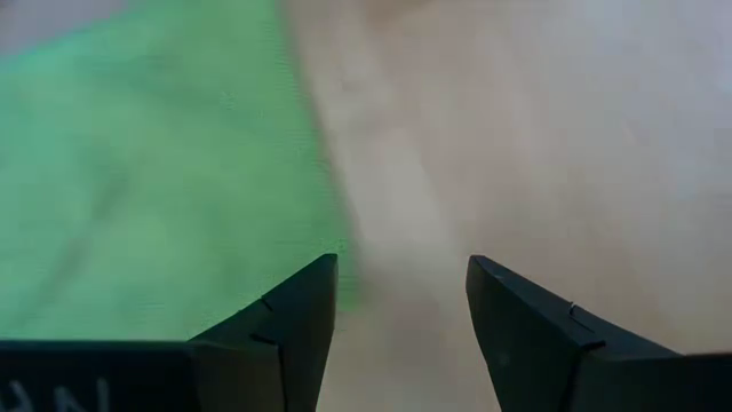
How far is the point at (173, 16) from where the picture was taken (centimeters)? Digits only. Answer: 16.9
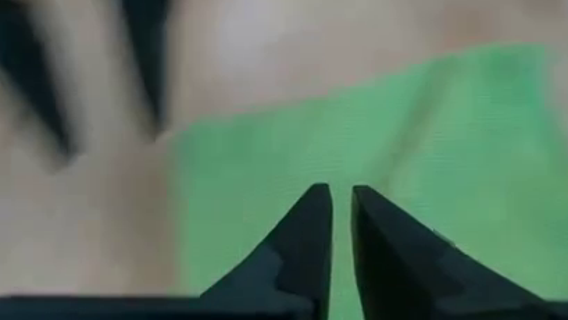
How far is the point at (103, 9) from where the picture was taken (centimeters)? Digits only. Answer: 28.9
